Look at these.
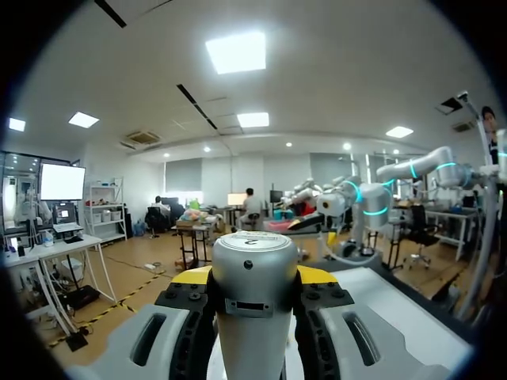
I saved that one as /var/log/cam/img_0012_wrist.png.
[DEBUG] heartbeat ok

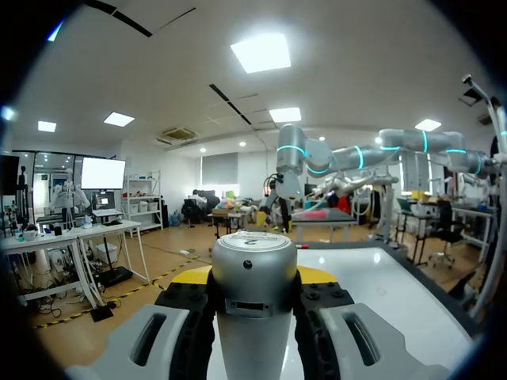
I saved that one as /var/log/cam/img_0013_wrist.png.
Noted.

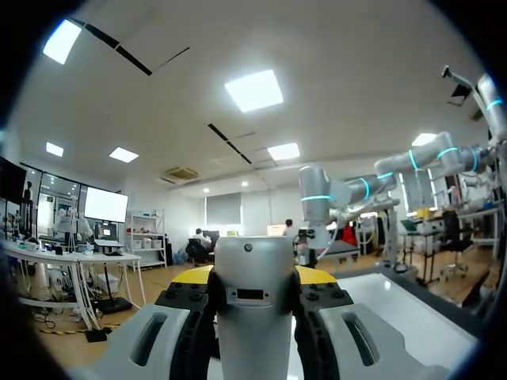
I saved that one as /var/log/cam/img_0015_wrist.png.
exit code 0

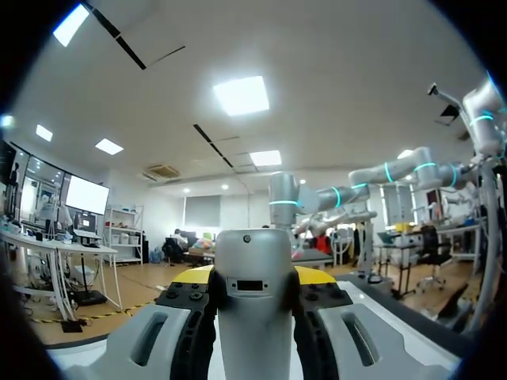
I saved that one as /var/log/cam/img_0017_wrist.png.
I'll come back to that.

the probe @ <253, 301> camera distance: 0.08 meters
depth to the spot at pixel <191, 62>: 1.26 meters
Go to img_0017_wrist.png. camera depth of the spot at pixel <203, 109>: 2.05 meters
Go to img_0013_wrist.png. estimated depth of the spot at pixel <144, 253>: 2.35 meters
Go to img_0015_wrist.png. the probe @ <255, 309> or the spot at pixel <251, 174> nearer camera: the probe @ <255, 309>
